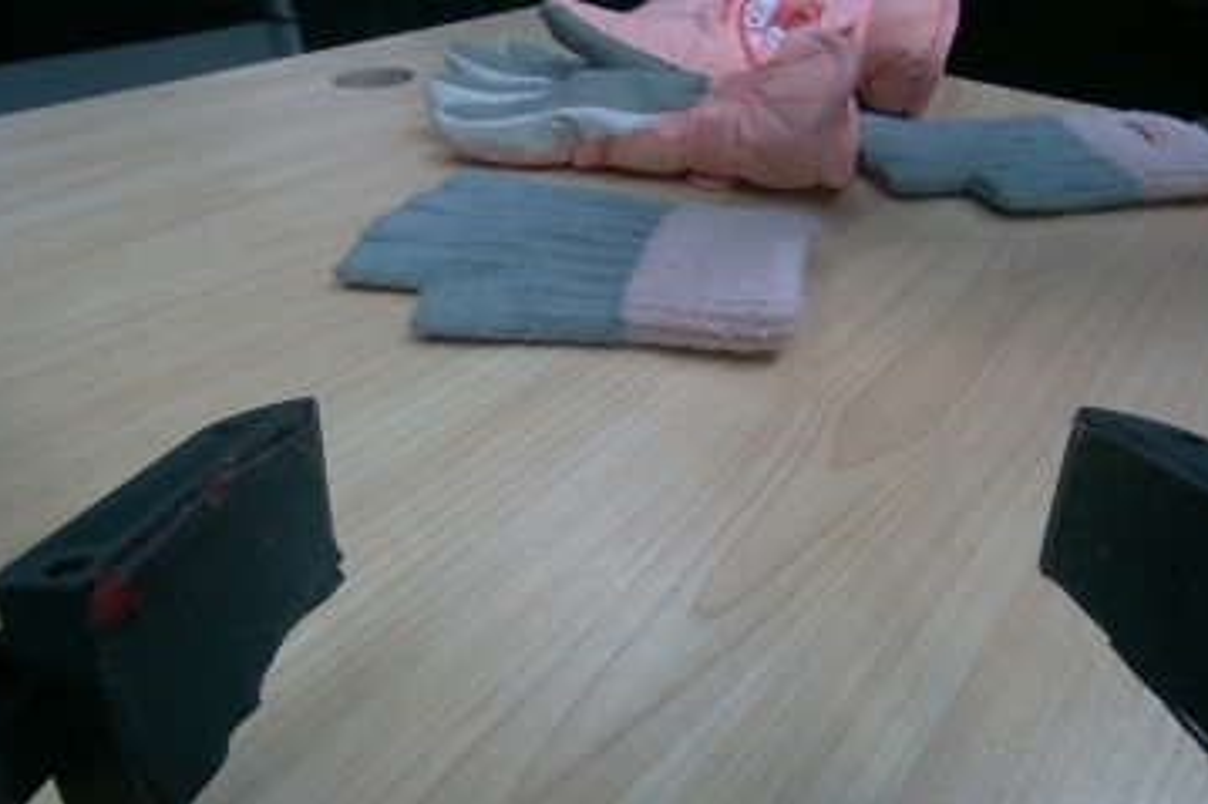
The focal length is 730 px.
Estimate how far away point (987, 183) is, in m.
0.306
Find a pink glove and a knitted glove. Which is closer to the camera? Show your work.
Pink glove: pixel (715, 102), depth ≈ 30.3 cm
Knitted glove: pixel (580, 264), depth ≈ 24.4 cm
Comparison: 24.4 < 30.3
Closer: knitted glove
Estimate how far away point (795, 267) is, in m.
0.233
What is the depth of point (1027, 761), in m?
0.127
